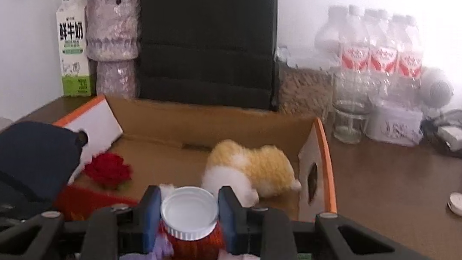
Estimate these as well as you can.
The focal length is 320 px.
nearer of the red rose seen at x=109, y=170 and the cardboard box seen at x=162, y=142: red rose
